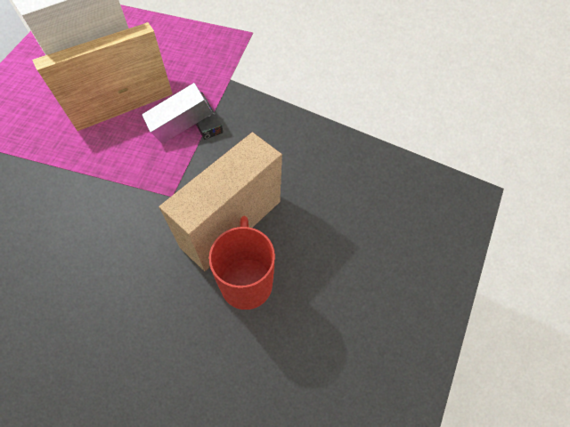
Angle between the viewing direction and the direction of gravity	29 deg
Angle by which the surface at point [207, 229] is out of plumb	0 deg
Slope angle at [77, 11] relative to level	90 deg
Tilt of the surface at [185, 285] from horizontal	0 deg
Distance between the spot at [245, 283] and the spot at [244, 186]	6.0 in
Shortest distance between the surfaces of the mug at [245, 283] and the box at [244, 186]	0.2 in
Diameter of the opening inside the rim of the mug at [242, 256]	3.0 in
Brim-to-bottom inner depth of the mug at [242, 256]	4.0 in
